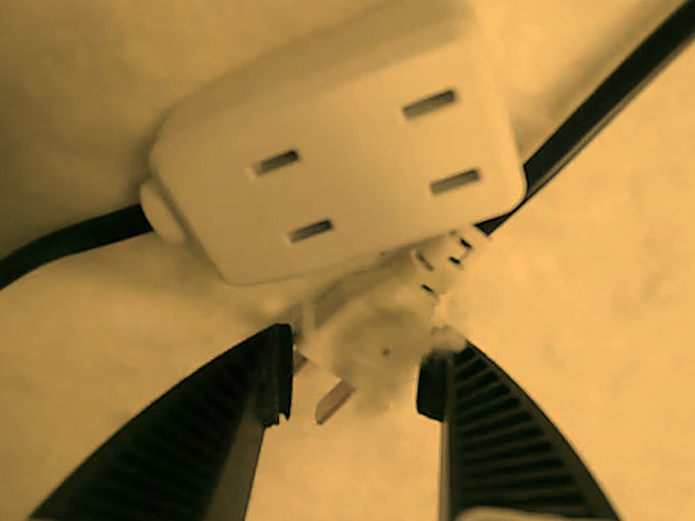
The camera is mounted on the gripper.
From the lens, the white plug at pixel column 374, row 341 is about 4.6 inches away.
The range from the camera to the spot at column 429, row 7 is 3.2 inches.
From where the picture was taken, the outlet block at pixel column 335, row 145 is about 3.3 inches away.
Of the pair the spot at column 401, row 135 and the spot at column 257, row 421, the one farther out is the spot at column 257, row 421.
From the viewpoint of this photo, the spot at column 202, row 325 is 5.0 inches away.
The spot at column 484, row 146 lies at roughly 3.3 inches from the camera.
